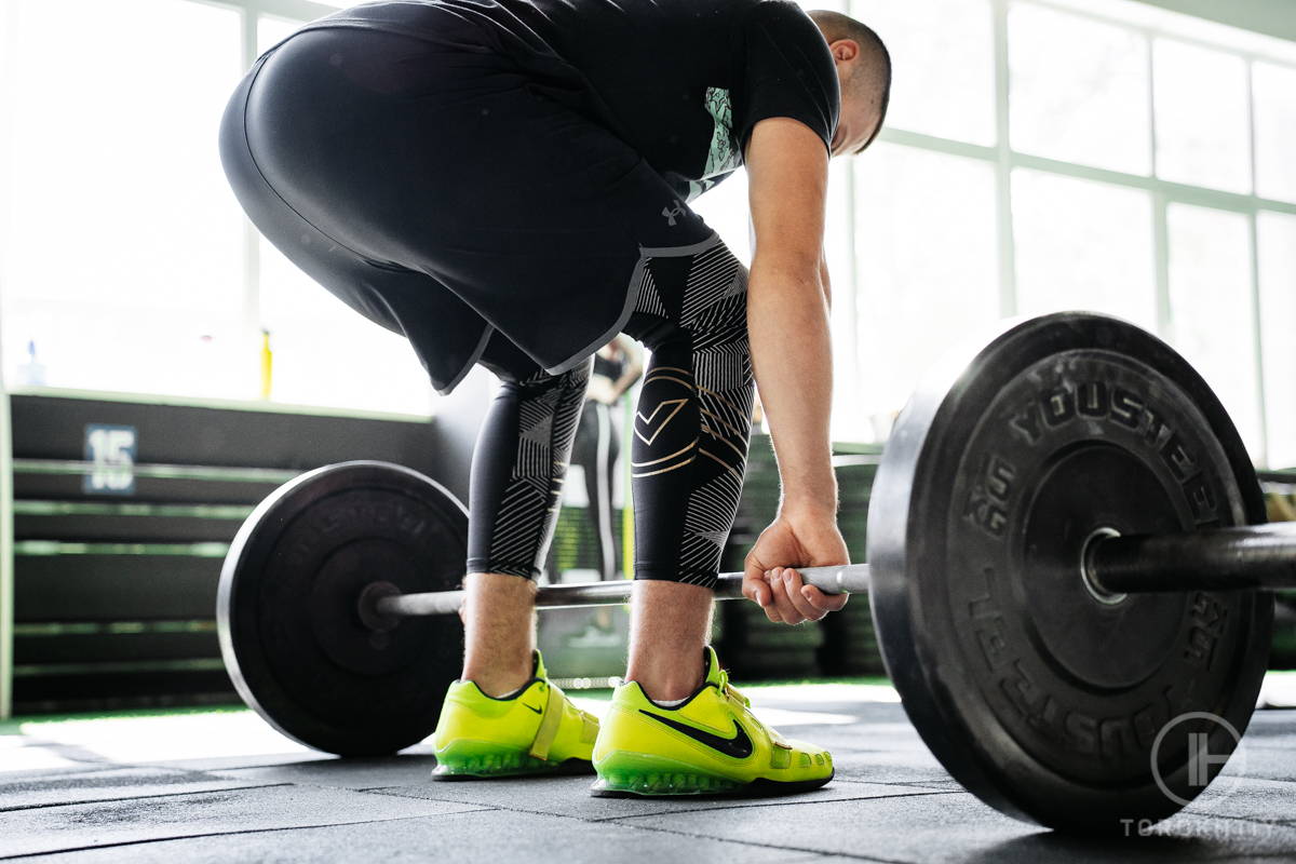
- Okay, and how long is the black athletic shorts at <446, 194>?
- Estimated 1.8 feet.
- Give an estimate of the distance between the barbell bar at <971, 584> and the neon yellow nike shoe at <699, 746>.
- roughly 1.8 feet
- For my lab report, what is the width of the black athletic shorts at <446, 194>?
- Best guess: 1.2 feet.
